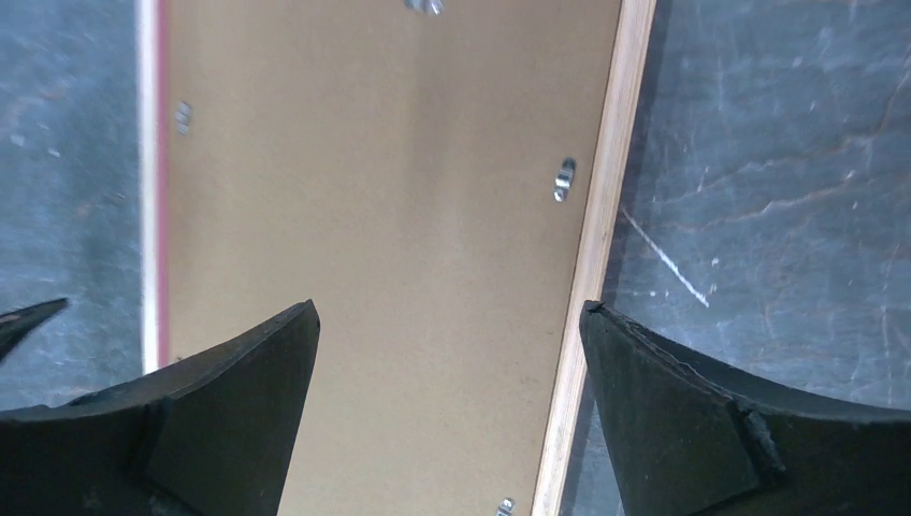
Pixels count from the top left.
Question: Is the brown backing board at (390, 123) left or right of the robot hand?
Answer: Left for the brown backing board at (390, 123).

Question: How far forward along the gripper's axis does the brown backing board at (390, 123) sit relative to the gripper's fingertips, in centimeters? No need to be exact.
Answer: That'd be 17 centimeters.

